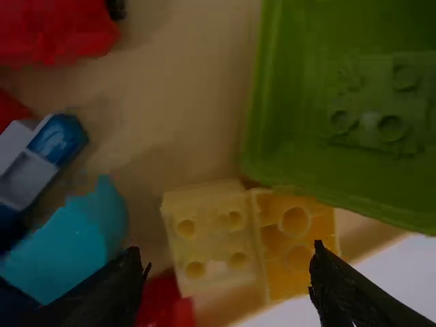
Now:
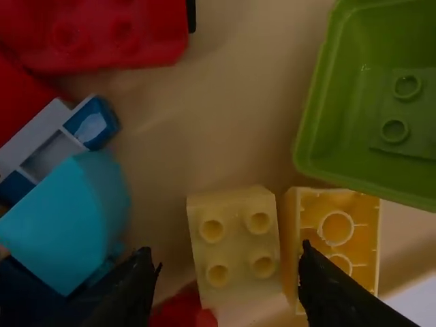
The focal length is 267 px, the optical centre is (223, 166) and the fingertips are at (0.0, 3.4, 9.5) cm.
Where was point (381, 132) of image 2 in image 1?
[329, 123]
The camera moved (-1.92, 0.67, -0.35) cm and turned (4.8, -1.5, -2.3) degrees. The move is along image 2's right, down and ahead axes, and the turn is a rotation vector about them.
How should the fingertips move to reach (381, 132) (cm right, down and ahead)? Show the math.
Same point in image 1: (329, 123)
Lens distortion: small
Corrected for the turn = (329, 123) rotated by (-4.8, 1.5, 2.3) degrees = (337, 150)
Shift in x = 337 − 381 = -44 px
Pixels from centre = 337 − 223 = 114 px
Depth = (focal length × move right − pixels from centre × move ahead) / shift = (267 × (-1.92) − 114 × (-0.35)) / (-44) = (-512.64 − (-39.9)) / (-44) = -472.74 / (-44) = 10.7 cm
Right of the camera = (x − centre x) × depth / focal length = (381 − 223) × 10.7 / 267 = 6.3 cm
Down from the camera = (y − centre y) × depth / focal length = (132 − 166) × 10.7 / 267 = -1.4 cm
Offset = (right, down, depth) − fingertips = (6.3, -1.4, 10.7) − (0.0, 3.4, 9.5) = (6.3, -4.8, 1.2) cm
If I closed now, would that point be between the fingertips? no
